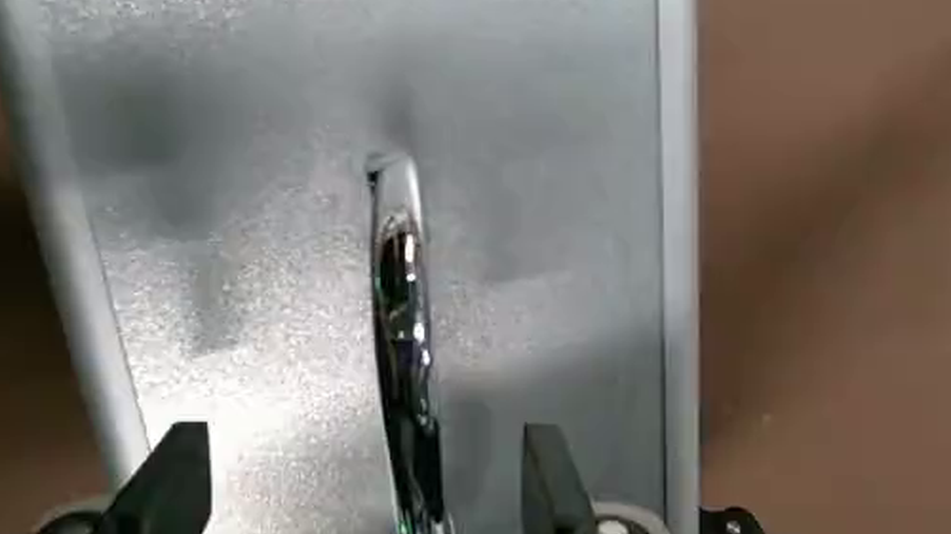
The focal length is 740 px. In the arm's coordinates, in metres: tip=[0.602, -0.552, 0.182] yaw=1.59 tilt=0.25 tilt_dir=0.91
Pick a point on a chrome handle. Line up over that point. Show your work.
Chrome handle: at (398, 238)
Spot straight below the gripper: (356, 392)
Offset right in the picture: about 0.008 m
Offset up in the picture: about 0.045 m
Picture right, in the arm's axes = (cos(yaw), sin(yaw)) = (cos(1.59), sin(1.59)) = (-0.019, 1.000)
Picture up, in the arm's axes = (-sin(yaw), cos(yaw)) = (-1.000, -0.019)
Move = offset right * picture right + offset up * picture up = 0.008 * (-0.019, 1.000) + 0.045 * (-1.000, -0.019) = (-0.045, 0.007) m
New position = tip + move = (0.602, -0.552) + (-0.045, 0.007) = (0.557, -0.545) m
Length of the move = sqrt((-0.045)^2 + 0.007^2) = 0.046 m
Lined up before moving (within 0.02 m)? 0.046 >= 0.02, so no
